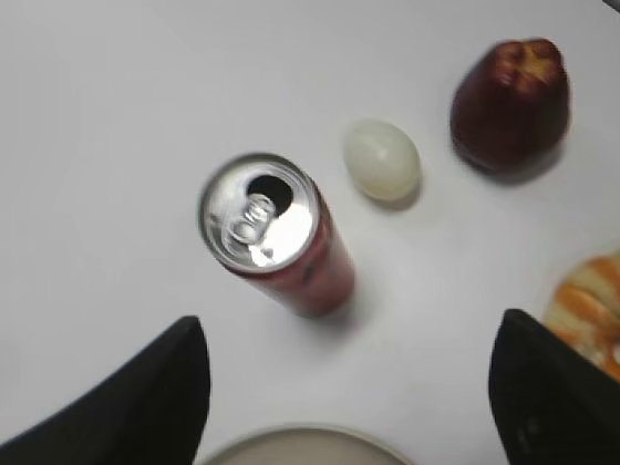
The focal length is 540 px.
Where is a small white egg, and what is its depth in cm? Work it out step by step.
Location: (382, 159)
Edge pixels: (383, 122), (383, 200)
Size in the image = 200 − 122 = 78 px
Real size ≈ 4.9 cm
Distance from the camera = focal length × real size ÷ size in the image = 540 × 4.9 ÷ 78 = 33.9 cm
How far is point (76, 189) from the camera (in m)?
0.386
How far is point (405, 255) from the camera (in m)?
0.351
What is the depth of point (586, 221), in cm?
34.4
